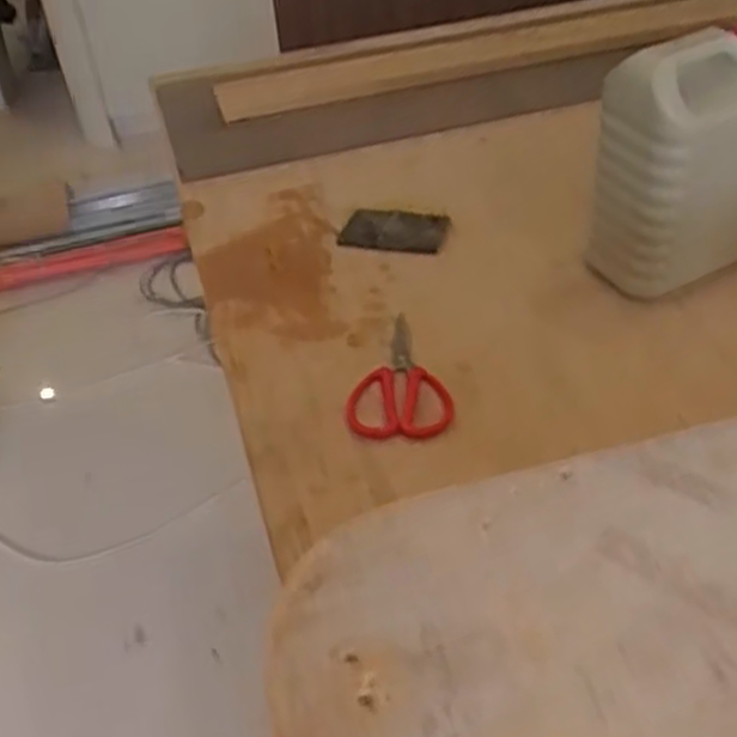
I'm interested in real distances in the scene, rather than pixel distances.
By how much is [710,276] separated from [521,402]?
247mm

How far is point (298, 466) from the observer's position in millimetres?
772

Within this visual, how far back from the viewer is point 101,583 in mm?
1711

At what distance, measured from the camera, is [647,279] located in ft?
2.814

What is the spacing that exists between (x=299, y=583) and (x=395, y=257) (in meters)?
0.594

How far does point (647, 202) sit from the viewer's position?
80.4cm

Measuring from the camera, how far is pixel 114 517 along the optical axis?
174.7 centimetres

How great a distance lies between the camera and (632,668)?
34.2 cm

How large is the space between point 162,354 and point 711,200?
150.9 centimetres

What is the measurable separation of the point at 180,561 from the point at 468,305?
1.037 metres

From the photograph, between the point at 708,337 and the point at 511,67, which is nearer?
the point at 708,337

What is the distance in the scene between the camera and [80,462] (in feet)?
6.124

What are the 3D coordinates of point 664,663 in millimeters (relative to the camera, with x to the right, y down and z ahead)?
(112, 112, 343)

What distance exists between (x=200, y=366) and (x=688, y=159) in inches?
54.53

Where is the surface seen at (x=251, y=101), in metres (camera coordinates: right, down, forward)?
(-0.163, -0.373, 1.239)

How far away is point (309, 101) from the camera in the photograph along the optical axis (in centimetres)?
123.3

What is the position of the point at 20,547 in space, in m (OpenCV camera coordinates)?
(-0.662, 0.340, 1.715)

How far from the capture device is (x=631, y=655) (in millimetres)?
346

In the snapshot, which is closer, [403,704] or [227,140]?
[403,704]

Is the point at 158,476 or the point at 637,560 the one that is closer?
the point at 637,560

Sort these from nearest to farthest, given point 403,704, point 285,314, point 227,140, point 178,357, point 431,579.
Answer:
point 403,704
point 431,579
point 285,314
point 227,140
point 178,357

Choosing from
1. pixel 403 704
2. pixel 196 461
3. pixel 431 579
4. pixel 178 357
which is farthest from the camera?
pixel 178 357

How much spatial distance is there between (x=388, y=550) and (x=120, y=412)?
5.632ft
